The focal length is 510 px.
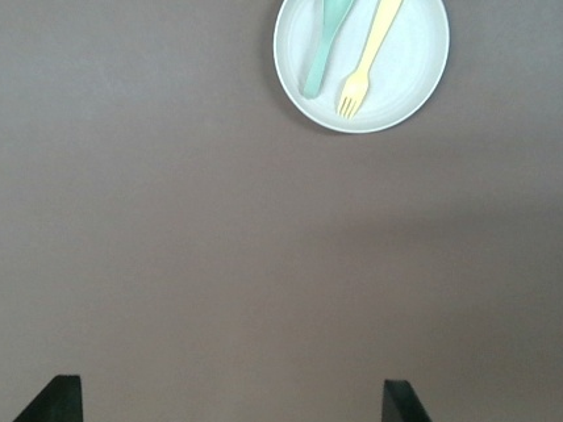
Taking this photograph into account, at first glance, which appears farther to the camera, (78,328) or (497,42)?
(78,328)

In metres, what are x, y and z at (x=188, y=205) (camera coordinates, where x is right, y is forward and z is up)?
(-0.117, 0.640, 0.007)

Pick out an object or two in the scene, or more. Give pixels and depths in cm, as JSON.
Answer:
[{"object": "table", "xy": [229, 401], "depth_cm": 69.6}, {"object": "fork", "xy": [370, 50], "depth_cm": 60.1}, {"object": "plate", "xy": [421, 25], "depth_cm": 59.8}]

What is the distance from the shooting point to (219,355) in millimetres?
682

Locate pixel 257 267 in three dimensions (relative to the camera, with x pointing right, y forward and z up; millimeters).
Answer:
(-32, 657, -73)

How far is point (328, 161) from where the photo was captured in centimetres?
63.2

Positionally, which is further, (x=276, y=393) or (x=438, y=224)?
(x=276, y=393)

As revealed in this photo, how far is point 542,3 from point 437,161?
8.42 inches

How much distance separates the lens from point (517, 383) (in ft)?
2.276

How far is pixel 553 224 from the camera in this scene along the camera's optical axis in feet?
2.134

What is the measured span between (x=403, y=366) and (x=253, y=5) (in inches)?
19.60

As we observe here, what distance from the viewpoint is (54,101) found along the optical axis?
0.611m

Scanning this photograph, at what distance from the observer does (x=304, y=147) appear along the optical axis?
0.628 m

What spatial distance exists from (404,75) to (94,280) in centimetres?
46.8

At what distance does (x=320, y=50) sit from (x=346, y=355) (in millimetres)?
393

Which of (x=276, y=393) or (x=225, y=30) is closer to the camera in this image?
(x=225, y=30)

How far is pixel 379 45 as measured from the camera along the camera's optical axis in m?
0.599

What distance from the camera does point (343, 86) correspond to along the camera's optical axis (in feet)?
1.997
